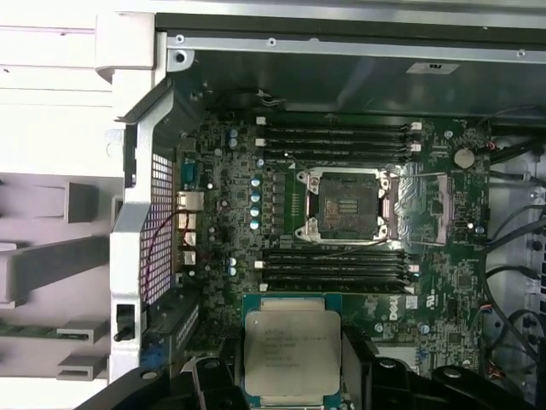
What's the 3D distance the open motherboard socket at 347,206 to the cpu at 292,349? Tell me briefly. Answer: That's roughly 8.3 inches.
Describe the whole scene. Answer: An open metal computer case contains a green motherboard with an open processor socket between two banks of black memory slots. A gripper at the bottom holds a CPU with a silver lid. Black cables run along the right side, and grey plastic parts of the case are on the left.
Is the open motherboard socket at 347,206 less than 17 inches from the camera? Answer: yep
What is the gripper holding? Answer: The gripper is holding a square CPU with a silver metal lid.
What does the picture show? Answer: A gripper holds a processor over a green Dell motherboard inside an open computer case.
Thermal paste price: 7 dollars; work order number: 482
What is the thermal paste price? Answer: 7 dollars
